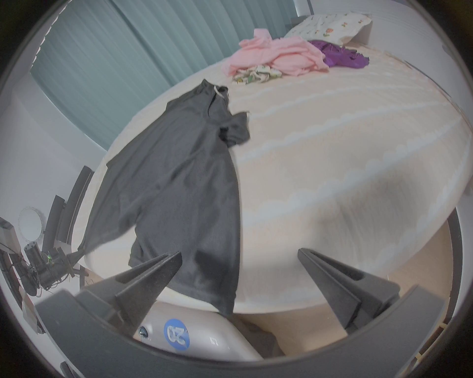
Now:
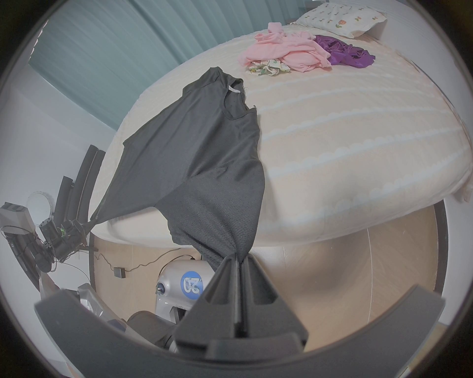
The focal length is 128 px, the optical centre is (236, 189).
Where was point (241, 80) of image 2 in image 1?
[225, 88]
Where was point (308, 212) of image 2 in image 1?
hidden
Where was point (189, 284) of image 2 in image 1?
[173, 334]
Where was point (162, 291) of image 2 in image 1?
[146, 336]
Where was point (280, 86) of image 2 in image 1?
[271, 90]
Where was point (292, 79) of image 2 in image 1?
[286, 83]
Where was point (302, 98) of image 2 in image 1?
[301, 100]
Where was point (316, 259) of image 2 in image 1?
hidden
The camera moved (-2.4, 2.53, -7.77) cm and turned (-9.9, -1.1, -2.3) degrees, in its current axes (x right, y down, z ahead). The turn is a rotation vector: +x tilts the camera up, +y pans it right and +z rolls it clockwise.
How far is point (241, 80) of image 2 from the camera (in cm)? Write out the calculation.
Match in image 1: (225, 88)
Lens distortion: too large to triangulate
Depth ≈ 30.4 cm
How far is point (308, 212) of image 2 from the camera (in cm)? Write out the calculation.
Match in image 1: hidden, so can't triangulate
Depth ≈ 16.0 cm
